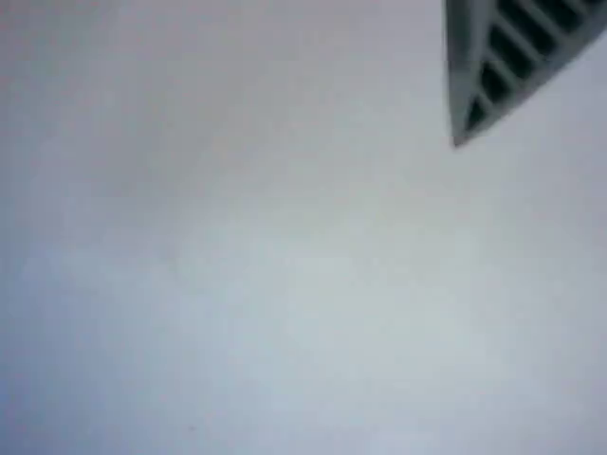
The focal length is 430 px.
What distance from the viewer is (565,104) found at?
17.7cm

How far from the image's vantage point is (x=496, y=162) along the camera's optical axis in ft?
0.562

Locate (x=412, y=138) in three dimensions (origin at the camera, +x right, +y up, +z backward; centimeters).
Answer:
(4.4, 3.6, -17.4)

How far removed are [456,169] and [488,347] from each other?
68 millimetres

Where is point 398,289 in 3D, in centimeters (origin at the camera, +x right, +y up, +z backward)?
(3.6, -2.3, -15.9)

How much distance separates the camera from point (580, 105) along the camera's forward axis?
17.6cm

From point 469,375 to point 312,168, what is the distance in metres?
0.096

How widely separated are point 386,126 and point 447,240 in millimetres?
52

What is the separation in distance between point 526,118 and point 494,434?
0.399 ft

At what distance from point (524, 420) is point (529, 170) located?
93 mm

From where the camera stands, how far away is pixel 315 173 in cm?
17.1

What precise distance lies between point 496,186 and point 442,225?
27mm

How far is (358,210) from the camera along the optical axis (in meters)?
0.167

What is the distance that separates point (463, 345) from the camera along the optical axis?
0.507 ft

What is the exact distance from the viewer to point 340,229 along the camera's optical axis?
0.543 ft

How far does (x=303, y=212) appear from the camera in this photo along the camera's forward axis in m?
0.167

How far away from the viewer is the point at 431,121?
17.6 cm

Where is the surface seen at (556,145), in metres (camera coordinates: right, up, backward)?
(0.102, 0.033, -0.173)
